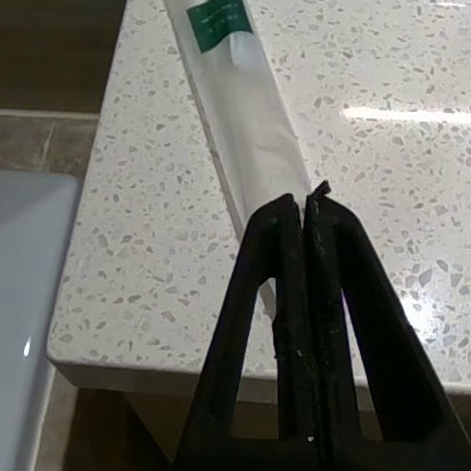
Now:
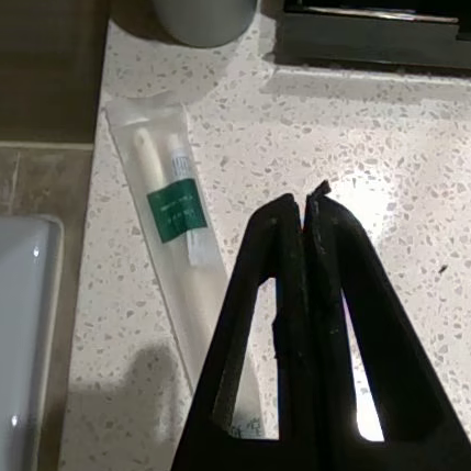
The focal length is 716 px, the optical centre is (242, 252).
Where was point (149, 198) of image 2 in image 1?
[189, 12]
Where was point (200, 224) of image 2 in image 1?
[245, 28]
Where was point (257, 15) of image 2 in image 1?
out of view
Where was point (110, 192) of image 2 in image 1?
[145, 15]
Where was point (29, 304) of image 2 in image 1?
[48, 257]
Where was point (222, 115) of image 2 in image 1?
out of view
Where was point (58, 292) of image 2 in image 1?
hidden
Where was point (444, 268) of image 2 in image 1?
out of view
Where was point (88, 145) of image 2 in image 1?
hidden
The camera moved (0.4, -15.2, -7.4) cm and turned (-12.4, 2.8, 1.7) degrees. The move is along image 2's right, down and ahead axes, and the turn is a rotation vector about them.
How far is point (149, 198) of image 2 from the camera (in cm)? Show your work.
In image 1: (189, 12)
Lens distortion: small
Without the rotation = (189, 12) rotated by (12.4, -2.8, -1.7) degrees = (136, -176)
Shift in y = -176 - 198 = -374 px
Pixels from centre = -176 - 252 = -428 px
Depth = (focal length * move down - pixels from centre * move ahead) / shift = (716 * (-15.2) - (-428) * (-7.4)) / (-374) = (-10883.2 - 3167.2) / (-374) = -14050.4 / (-374) = 37.6 cm
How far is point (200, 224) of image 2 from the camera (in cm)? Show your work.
In image 1: (245, 28)
Lens distortion: small
Without the rotation = (245, 28) rotated by (12.4, -2.8, -1.7) degrees = (199, -157)
Shift in y = -157 - 224 = -381 px
Pixels from centre = -157 - 252 = -409 px
Depth = (focal length * move down - pixels from centre * move ahead) / shift = (716 * (-15.2) - (-409) * (-7.4)) / (-381) = (-10883.2 - 3026.6) / (-381) = -13909.8 / (-381) = 36.5 cm
